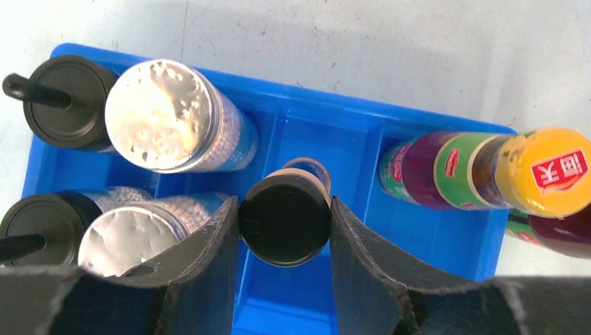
[request] what depth is the point at (x=111, y=257) at
(in centimetres)
[reply] 16.4 cm or so.
[request] Depth check: is the point at (x=100, y=31) in front of the point at (x=240, y=104) from the camera's point of view?
[reply] No.
[request] Could you tell me how far apart the point at (x=576, y=94) and the point at (x=100, y=31) really are (centimetres)?
[reply] That's roughly 46.3 cm.
